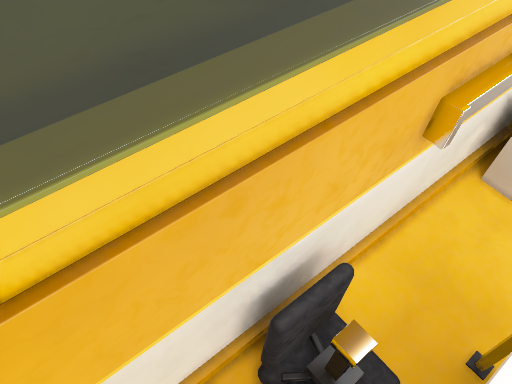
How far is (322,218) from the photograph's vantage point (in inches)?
23.03

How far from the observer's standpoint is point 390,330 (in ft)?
7.393

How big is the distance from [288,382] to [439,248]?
122.2cm

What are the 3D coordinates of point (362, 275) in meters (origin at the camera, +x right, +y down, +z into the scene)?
(0.578, 0.454, 2.437)

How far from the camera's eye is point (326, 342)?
6.842 feet

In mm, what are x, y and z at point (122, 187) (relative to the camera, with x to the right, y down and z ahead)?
(-90, -3, 304)

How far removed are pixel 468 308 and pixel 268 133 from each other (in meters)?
2.365

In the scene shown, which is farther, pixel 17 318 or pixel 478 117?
pixel 478 117

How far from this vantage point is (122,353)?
1.451 ft

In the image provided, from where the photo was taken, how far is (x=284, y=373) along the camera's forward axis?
1.959 metres

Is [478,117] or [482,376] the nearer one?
[482,376]

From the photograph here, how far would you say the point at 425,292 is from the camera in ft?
7.886

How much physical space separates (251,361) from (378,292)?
77.2 cm

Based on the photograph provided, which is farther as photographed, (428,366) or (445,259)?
(445,259)

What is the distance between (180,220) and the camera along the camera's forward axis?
13.87 inches

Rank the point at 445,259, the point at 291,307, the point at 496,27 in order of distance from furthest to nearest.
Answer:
the point at 445,259
the point at 291,307
the point at 496,27

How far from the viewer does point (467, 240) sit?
8.667 feet

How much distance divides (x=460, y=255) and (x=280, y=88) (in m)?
2.539

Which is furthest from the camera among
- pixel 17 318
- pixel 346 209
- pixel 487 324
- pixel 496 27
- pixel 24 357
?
pixel 487 324

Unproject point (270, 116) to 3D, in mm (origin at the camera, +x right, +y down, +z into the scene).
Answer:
(12, -62, 370)

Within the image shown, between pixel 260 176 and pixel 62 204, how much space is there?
0.171 m

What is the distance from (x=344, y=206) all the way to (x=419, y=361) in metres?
1.821

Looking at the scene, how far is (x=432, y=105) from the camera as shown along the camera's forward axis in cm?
58.4
